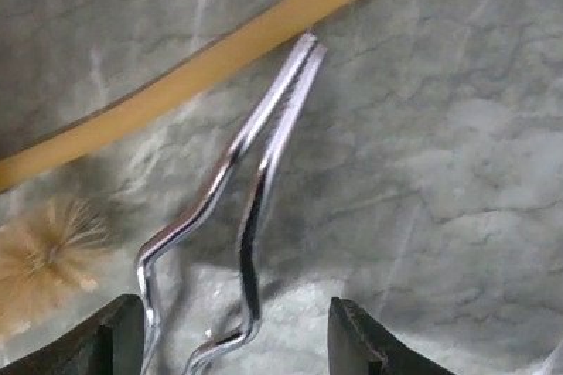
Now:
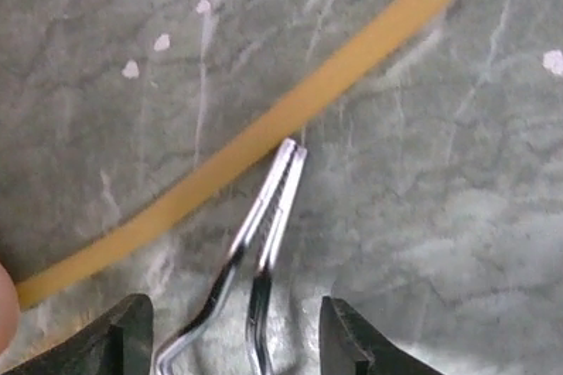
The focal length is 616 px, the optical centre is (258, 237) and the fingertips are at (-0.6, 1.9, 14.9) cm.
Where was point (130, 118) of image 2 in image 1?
out of view
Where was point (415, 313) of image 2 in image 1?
[402, 227]
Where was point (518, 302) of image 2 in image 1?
[508, 223]
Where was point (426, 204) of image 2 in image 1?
[428, 111]
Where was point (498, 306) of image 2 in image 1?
[488, 226]
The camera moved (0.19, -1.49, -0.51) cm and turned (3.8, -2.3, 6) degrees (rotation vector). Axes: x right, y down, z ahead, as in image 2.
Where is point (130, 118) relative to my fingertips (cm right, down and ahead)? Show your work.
Match in image 1: out of view, so can't triangulate
Depth by eye ≈ 15.3 cm
Right of the camera = (x − centre x) × depth ÷ focal length = (130 − 258) × 15.3 ÷ 616 = -3.2 cm
Down from the camera = (y − centre y) × depth ÷ focal length = (118 − 237) × 15.3 ÷ 616 = -3.0 cm
Offset = (right, down, depth) − fingertips = (-3.2, -3.0, 15.3) − (-0.6, 1.9, 14.9) = (-2.6, -4.9, 0.4) cm
Between the fingers? no
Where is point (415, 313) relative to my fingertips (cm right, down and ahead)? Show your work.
Match in image 1: (402, 227)
Lens distortion: small
With the camera's turn undone = (402, 227) rotated by (-3.8, 2.3, -6) degrees = (429, 251)
Disparity in y = 251 − 313 = -62 px
Pixels from centre = 251 − 237 = 14 px
Depth = (focal length × move down − pixels from centre × move ahead) ÷ disparity = (616 × (-1.49) − 14 × (-0.51)) ÷ (-62) = (-917.84 − (-7.14)) ÷ (-62) = -910.7 ÷ (-62) = 14.7 cm
Right of the camera = (x − centre x) × depth ÷ focal length = (415 − 258) × 14.7 ÷ 616 = 3.7 cm
Down from the camera = (y − centre y) × depth ÷ focal length = (313 − 237) × 14.7 ÷ 616 = 1.8 cm
Offset = (right, down, depth) − fingertips = (3.7, 1.8, 14.7) − (-0.6, 1.9, 14.9) = (4.3, -0.1, -0.2) cm
Between the fingers? maybe
